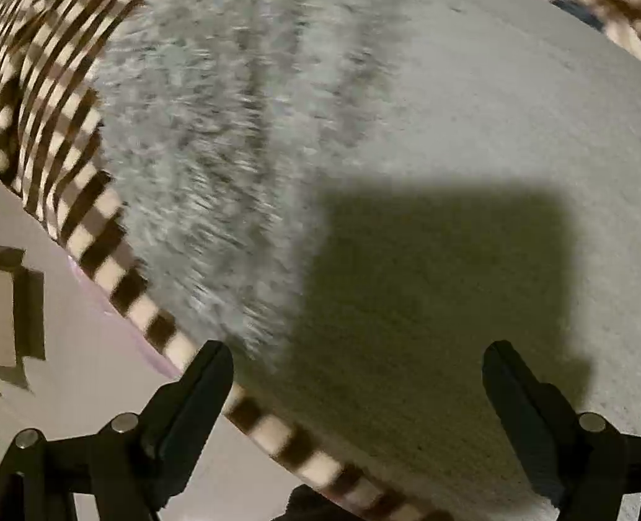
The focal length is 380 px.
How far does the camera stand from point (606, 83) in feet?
0.488

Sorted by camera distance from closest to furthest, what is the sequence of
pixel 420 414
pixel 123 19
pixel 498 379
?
1. pixel 498 379
2. pixel 420 414
3. pixel 123 19

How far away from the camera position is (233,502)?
67.4 cm

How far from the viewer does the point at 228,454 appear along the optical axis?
67.8 centimetres

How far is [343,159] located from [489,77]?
0.285ft

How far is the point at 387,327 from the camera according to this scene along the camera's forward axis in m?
0.161

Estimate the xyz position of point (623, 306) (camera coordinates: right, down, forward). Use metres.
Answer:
(0.148, 0.025, 0.142)

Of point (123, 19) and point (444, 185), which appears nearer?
point (444, 185)

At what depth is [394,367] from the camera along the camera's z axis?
0.524ft

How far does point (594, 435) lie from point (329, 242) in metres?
0.128

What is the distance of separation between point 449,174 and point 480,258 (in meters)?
0.040

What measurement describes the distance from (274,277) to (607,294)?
15.9 centimetres

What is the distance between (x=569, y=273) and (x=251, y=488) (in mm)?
741

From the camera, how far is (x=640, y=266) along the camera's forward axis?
0.141m

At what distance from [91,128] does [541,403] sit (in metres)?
0.263

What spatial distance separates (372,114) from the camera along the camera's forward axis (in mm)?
164

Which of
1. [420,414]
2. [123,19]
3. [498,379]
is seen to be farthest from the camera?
[123,19]

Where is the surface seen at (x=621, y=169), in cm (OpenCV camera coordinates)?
(15.5, -4.5, 14.6)

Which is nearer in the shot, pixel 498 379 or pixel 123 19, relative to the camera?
pixel 498 379

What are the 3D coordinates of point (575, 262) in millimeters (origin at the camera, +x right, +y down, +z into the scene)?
(119, 2, 148)

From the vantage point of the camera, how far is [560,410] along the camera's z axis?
0.069 meters

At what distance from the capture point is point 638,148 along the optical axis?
0.145 meters
